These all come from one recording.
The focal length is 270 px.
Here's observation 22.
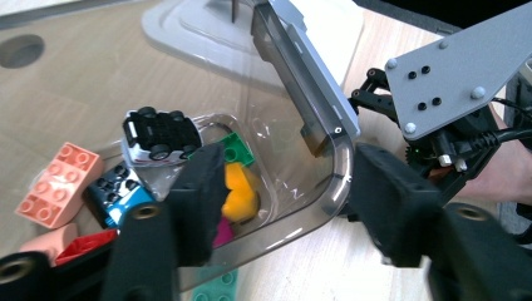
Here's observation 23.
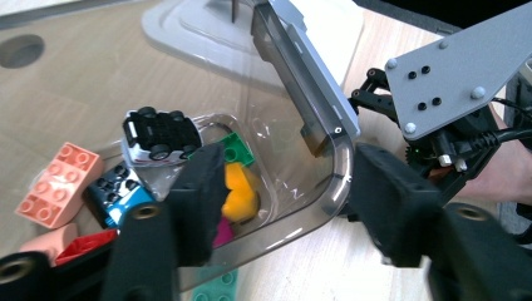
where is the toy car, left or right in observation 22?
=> Left.
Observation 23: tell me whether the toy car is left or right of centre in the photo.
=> Left.
